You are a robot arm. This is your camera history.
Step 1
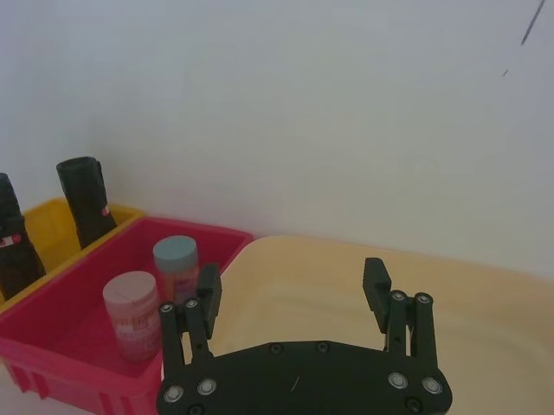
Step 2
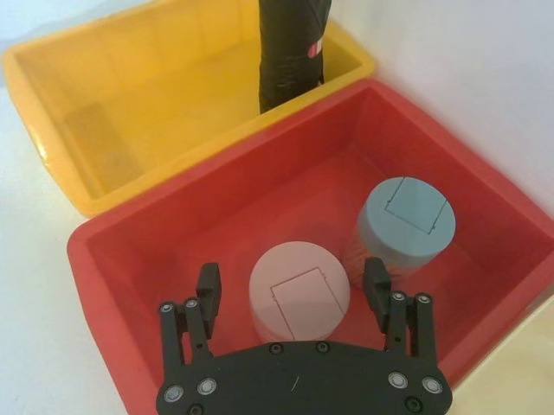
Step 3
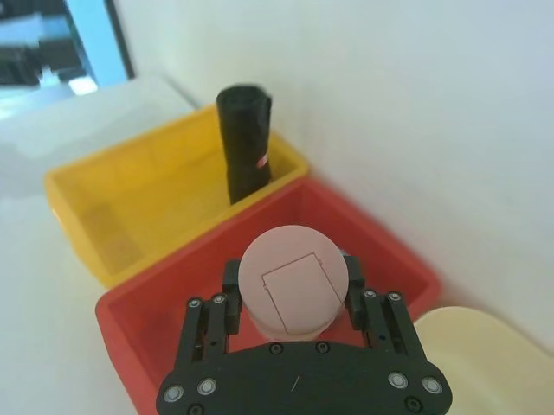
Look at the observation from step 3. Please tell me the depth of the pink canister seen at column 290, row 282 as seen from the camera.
6.0 in

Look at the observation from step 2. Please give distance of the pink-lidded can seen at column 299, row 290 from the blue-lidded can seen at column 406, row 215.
2.8 in

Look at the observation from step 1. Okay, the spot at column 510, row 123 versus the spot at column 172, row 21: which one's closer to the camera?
The spot at column 510, row 123

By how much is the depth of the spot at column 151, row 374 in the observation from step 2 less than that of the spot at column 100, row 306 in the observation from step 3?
4.5 in

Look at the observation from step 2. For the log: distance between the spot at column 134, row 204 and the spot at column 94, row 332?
2.8 in

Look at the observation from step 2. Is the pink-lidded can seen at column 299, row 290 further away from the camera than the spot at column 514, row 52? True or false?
False

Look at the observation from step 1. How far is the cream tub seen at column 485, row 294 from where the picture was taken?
14.7 in

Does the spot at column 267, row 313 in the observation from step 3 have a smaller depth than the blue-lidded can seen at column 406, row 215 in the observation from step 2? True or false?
True

